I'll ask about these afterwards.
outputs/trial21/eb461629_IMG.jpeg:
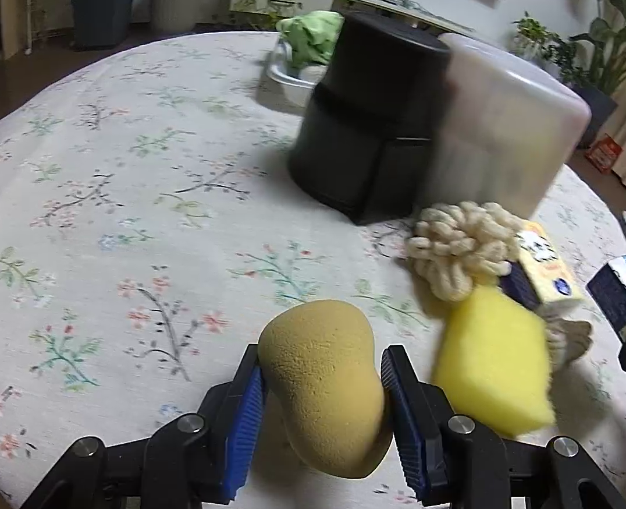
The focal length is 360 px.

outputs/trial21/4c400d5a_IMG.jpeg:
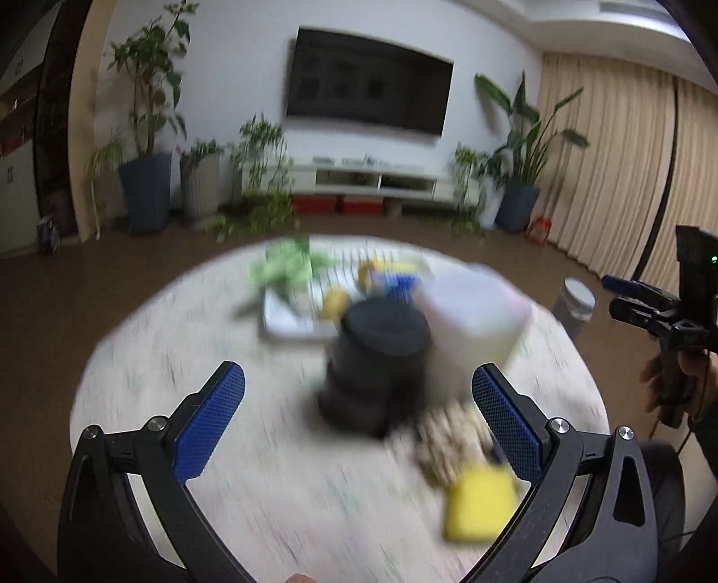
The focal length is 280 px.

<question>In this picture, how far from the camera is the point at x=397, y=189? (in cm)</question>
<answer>Around 211.0 cm.</answer>
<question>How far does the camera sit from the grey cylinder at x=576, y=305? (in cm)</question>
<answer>Roughly 91.4 cm.</answer>
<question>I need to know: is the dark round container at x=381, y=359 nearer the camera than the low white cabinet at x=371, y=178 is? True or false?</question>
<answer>true</answer>
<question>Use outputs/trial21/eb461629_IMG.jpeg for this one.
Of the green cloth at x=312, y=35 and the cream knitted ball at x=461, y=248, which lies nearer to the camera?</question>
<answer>the cream knitted ball</answer>
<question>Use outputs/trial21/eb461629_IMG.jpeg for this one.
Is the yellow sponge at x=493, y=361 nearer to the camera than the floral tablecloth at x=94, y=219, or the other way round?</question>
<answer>The yellow sponge.</answer>
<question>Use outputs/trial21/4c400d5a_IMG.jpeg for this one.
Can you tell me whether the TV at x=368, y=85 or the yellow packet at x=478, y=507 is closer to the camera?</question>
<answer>That's the yellow packet.</answer>
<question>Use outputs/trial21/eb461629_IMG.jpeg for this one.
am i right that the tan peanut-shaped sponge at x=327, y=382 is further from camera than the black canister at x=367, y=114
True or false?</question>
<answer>false</answer>
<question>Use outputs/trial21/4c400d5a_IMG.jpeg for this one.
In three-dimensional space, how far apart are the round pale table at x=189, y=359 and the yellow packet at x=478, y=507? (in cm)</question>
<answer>It's about 32.3 cm.</answer>
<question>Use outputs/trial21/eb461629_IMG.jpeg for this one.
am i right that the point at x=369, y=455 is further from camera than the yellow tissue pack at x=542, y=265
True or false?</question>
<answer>false</answer>
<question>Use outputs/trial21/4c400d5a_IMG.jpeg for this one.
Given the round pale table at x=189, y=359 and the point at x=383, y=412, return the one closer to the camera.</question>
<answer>That's the point at x=383, y=412.</answer>
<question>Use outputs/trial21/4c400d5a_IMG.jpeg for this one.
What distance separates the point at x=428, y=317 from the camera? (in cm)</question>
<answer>It's roughly 21.7 cm from the lens.</answer>
